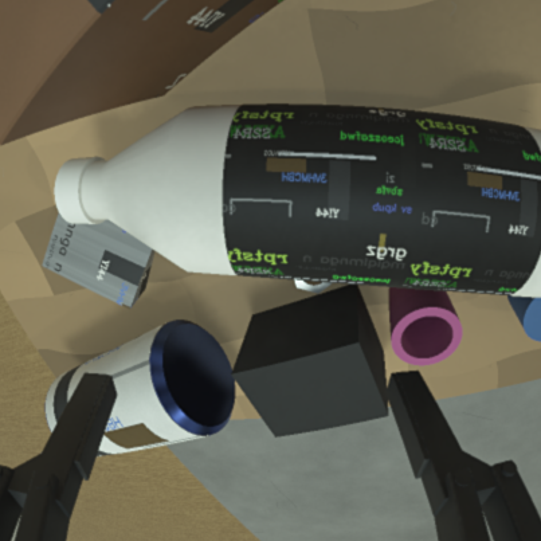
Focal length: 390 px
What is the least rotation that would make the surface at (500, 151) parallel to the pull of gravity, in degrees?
roughly 38°
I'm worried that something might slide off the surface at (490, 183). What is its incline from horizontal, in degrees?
roughly 31°
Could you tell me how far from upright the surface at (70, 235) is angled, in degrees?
roughly 65°
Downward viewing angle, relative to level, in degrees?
roughly 59°
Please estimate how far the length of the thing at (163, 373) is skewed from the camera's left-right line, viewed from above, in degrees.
roughly 33°
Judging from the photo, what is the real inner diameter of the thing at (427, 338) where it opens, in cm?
roughly 2.4 cm
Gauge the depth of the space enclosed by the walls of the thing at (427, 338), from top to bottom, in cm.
roughly 3.5 cm
